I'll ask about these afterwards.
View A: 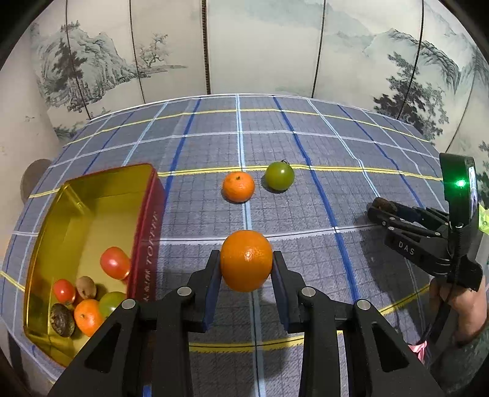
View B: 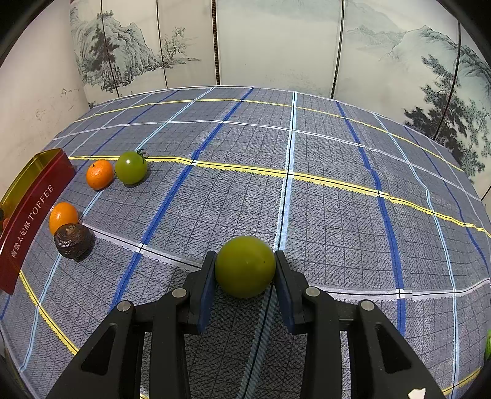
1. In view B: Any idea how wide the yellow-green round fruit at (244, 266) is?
33 mm
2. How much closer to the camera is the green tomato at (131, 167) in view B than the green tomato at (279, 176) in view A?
55 mm
